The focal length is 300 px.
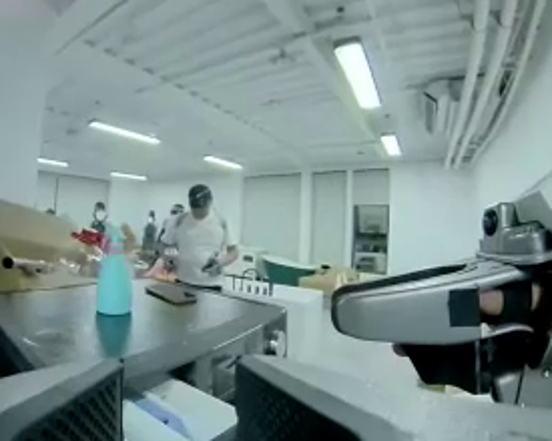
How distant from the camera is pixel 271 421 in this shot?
8.8cm

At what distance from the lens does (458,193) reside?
17.562 ft

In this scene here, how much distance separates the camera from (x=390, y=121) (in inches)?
166.98

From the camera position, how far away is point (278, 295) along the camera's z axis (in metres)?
3.347

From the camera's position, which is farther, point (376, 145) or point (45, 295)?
point (376, 145)

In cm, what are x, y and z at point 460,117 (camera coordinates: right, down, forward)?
(210.2, -109.6, 324.1)

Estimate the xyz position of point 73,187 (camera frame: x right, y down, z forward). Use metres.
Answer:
(-3.851, -0.623, 4.933)

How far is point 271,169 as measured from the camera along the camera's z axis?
19.381 feet

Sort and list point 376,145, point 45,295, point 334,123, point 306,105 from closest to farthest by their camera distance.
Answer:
point 45,295
point 306,105
point 334,123
point 376,145

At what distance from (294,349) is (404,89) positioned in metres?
3.068

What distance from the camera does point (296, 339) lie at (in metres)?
3.166

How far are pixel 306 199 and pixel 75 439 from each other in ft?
19.205

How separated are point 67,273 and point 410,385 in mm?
2926

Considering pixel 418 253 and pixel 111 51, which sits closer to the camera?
pixel 111 51

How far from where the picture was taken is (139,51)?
2.316m

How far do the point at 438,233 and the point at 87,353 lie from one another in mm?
5998

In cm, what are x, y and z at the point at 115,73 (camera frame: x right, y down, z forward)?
(-155.6, -151.6, 255.9)

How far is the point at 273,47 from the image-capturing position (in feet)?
7.692

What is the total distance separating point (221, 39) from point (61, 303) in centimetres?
244.5

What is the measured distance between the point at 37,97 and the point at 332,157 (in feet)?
15.921

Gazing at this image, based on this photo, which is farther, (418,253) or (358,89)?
(418,253)

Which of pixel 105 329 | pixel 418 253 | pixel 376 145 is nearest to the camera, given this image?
pixel 105 329

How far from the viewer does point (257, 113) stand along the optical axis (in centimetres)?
389.1
